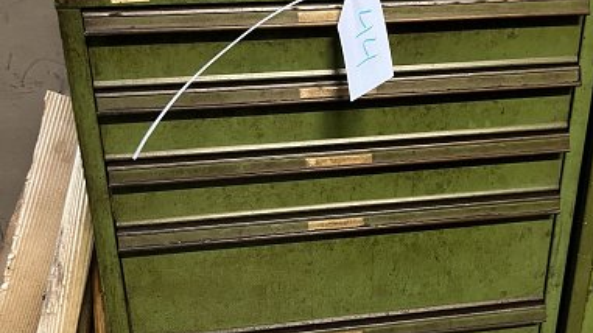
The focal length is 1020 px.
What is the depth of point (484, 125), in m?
1.467
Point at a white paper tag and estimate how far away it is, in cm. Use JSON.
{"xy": [364, 41], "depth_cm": 133.2}
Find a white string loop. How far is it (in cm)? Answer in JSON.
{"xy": [228, 49], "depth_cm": 134.9}
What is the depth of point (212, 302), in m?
1.508
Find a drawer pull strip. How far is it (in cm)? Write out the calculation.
Position in the image: (332, 14)
Endpoints: (84, 24), (589, 5)
Size in pixels = sqrt((589 - 84)^2 + (24 - 5)^2) = 505 px
True size: about 66.6 cm
Distance = focal length * true size / size in pixels = 1020 * 66.6 / 505 = 134.5 cm
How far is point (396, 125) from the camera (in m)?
1.441
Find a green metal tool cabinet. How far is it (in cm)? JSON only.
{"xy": [333, 234], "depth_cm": 149.7}
